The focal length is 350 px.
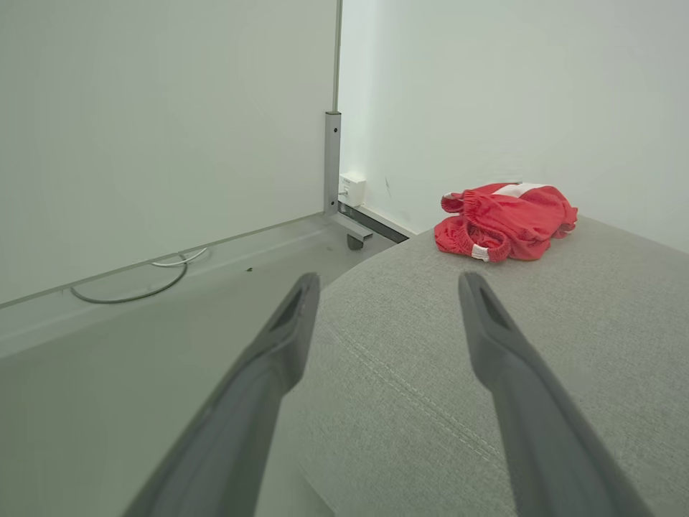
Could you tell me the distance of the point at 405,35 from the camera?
0.889 metres

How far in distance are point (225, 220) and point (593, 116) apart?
2.736 feet

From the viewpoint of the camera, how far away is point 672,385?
0.759 feet

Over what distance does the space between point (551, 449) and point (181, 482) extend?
0.202ft

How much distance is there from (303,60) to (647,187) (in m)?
0.790

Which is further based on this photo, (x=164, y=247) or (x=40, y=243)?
(x=164, y=247)

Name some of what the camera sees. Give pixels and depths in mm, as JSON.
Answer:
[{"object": "garment", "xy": [507, 220], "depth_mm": 368}]

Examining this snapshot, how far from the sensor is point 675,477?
7.28 inches

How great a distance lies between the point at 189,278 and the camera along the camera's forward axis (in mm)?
908

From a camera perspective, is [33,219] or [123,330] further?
[123,330]

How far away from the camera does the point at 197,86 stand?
0.739 metres

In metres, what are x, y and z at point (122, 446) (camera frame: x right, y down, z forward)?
(-0.326, 0.277, 0.527)

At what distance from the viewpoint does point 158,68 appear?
689 millimetres

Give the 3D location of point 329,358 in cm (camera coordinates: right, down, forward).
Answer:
(-1.3, 9.5, 32.7)

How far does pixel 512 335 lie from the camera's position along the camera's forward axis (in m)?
0.076

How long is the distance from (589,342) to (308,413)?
261mm

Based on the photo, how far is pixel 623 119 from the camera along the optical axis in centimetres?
59.2

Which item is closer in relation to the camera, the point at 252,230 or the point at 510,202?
the point at 510,202
